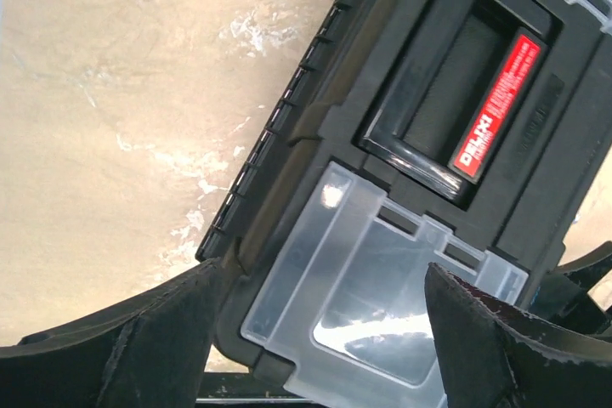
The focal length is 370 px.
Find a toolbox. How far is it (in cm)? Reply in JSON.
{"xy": [427, 156], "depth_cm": 20.5}
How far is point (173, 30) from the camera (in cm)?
35.3
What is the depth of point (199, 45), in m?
0.360
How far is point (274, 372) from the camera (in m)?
0.192
